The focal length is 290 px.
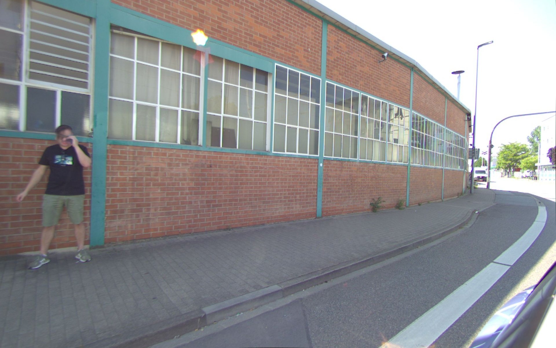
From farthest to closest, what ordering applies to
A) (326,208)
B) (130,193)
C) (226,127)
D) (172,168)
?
(326,208) > (226,127) > (172,168) > (130,193)

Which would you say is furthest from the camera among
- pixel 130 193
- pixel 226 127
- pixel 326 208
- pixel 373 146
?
pixel 373 146

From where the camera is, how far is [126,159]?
15.0ft

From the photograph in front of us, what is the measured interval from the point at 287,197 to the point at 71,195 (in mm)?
4281

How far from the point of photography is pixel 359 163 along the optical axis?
8647mm

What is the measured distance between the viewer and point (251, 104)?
637 centimetres

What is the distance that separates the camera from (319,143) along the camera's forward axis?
24.4 ft

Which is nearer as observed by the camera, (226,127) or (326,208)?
(226,127)

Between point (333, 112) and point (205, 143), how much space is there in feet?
15.6

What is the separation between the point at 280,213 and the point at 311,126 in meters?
2.91

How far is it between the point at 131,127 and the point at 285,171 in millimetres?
3367

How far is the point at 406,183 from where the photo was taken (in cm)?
1059

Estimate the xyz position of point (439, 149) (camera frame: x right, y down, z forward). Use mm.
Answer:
(8364, -1049, 14522)

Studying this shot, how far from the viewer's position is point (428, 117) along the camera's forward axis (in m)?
12.1

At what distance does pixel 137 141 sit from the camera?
4.64 meters

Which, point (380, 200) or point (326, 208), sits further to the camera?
point (380, 200)

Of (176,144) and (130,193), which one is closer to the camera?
(130,193)

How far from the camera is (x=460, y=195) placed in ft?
55.6

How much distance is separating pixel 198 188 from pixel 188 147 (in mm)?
761

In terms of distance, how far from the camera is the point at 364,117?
9.93 metres

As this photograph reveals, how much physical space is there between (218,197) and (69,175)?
2509mm

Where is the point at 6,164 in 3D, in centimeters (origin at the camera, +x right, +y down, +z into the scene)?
(-343, -8, 368)

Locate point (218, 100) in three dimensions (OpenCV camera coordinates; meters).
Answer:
(-1.15, -1.38, 5.90)
